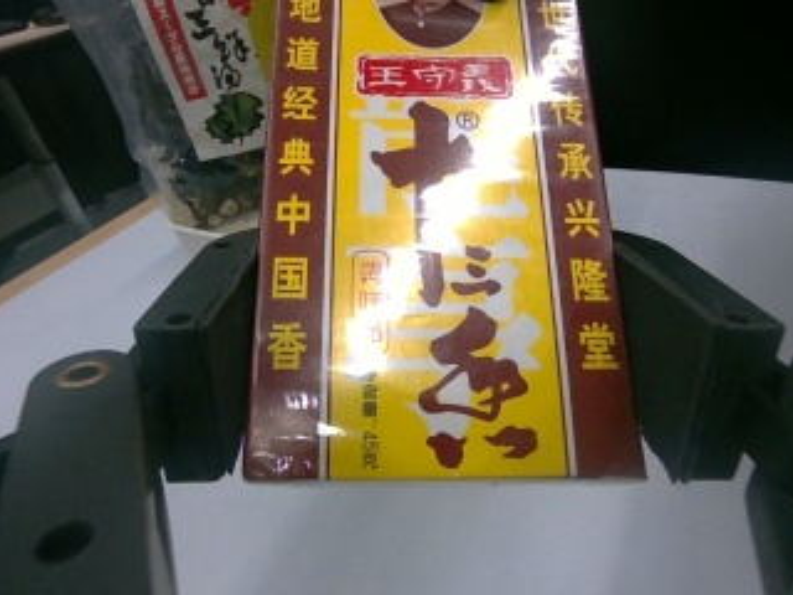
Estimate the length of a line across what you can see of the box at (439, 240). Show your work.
True size ≈ 5.2 cm
Edge pixels: (261, 240), (610, 240)
Size in pixels = 610 − 261 = 349 px
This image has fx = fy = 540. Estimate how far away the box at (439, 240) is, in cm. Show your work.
Distance = focal length × true size / size in pixels = 540 × 5.2 / 349 = 8.0 cm
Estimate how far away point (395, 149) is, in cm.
8.5
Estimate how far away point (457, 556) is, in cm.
19.7
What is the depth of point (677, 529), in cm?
19.3
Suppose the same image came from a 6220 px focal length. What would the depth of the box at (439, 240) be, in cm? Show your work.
Distance = focal length × true size / size in pixels = 6220 × 5.2 / 349 = 92.7 cm
